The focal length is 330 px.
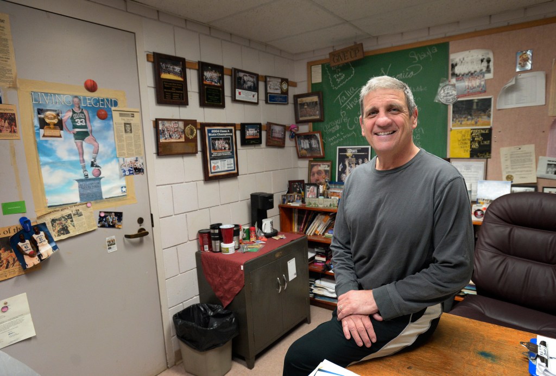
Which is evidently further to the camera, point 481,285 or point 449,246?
point 481,285

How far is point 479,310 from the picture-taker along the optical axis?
204 centimetres

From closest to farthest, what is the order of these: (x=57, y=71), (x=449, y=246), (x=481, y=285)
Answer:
(x=449, y=246), (x=57, y=71), (x=481, y=285)

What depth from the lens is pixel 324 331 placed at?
131cm

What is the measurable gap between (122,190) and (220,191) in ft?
2.81

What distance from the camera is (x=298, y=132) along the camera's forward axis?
370 centimetres

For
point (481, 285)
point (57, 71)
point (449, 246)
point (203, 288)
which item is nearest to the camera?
point (449, 246)

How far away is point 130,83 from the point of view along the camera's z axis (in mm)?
2178

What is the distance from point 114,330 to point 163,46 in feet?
6.48

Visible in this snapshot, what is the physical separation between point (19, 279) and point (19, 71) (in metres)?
1.09

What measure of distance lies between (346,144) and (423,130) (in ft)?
2.47

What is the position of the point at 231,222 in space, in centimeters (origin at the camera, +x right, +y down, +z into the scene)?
(-43, 31, 297)

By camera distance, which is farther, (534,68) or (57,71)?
(534,68)

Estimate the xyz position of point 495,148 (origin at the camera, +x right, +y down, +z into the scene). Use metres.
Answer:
(1.79, -0.33, 2.69)

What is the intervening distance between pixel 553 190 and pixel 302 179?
7.27 feet

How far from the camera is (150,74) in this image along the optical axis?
90.1 inches

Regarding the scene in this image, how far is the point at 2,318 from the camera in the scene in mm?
1670

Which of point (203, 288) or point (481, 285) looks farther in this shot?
point (203, 288)

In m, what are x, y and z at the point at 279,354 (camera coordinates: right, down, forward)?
(0.01, 1.31, 2.58)

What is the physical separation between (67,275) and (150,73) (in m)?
1.40

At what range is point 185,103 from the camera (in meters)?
2.48

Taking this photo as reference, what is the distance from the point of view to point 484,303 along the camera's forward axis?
2098 mm

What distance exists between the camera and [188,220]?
259cm
